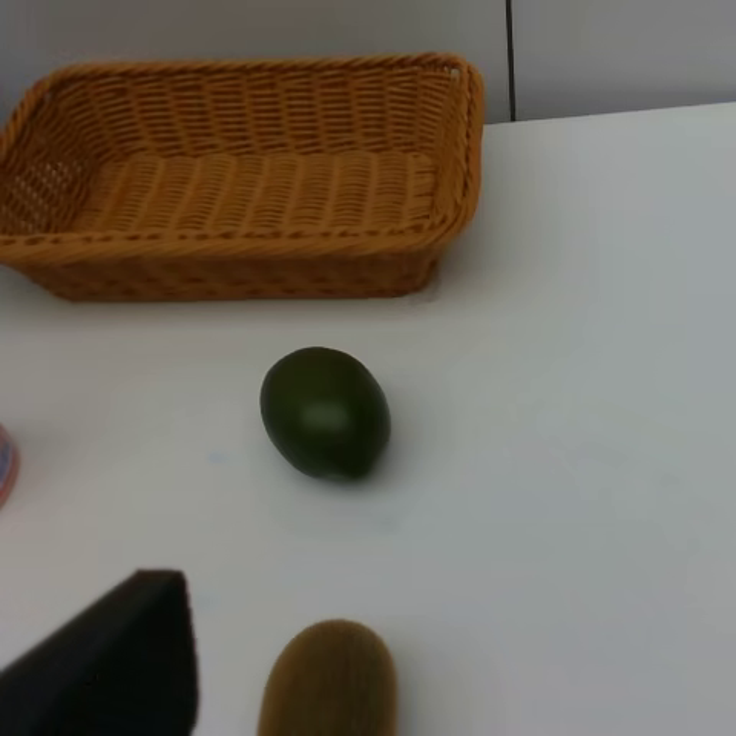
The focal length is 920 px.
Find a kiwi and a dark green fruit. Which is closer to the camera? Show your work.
Kiwi: pixel (330, 678), depth ≈ 35.0 cm
Dark green fruit: pixel (324, 411), depth ≈ 42.9 cm
Comparison: 35.0 < 42.9
Closer: kiwi
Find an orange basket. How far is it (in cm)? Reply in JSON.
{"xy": [232, 275], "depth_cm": 53.2}
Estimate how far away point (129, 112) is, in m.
0.66
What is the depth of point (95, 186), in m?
0.66
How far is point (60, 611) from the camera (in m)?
0.42
